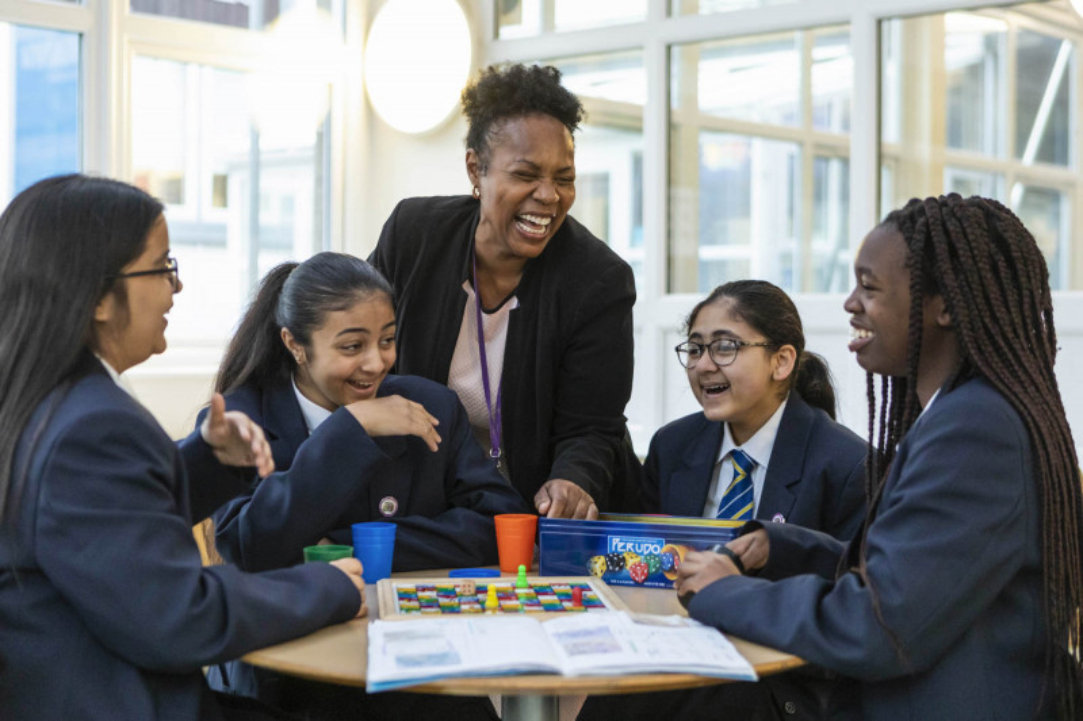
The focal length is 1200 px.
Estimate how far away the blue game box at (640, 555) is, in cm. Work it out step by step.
Opposite edges: (538, 531), (735, 537)
Real size ~ 36.8 cm
Apparent size = sqrt((735 - 538)**2 + (537 - 531)**2) = 197 px
Depth = focal length * real size / apparent size = 1200 * 36.8 / 197 = 224.2 cm
